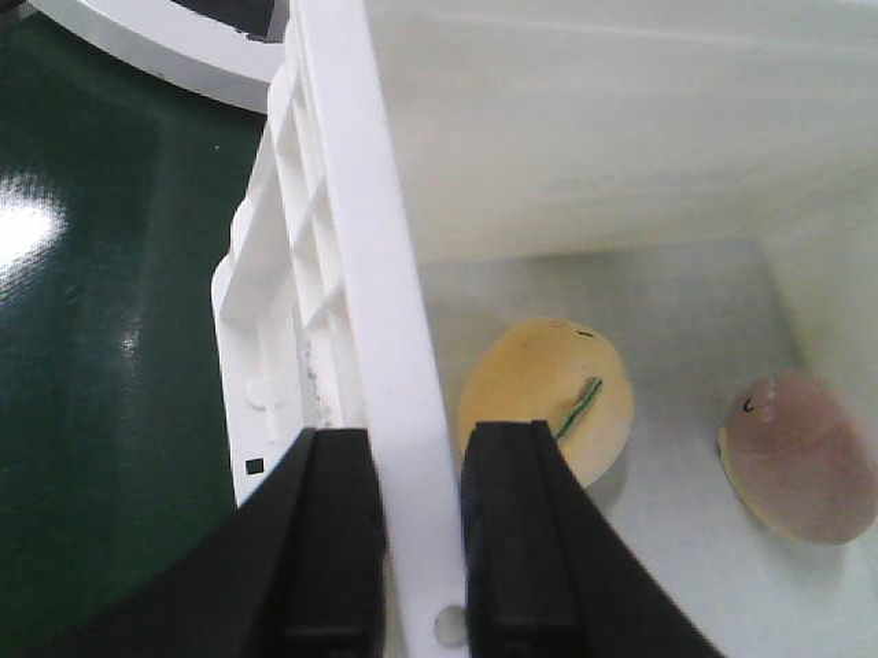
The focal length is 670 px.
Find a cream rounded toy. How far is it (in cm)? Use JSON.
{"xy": [553, 370], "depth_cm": 33.1}
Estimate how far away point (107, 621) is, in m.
0.065
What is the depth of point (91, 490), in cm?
32.6
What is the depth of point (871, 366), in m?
0.407
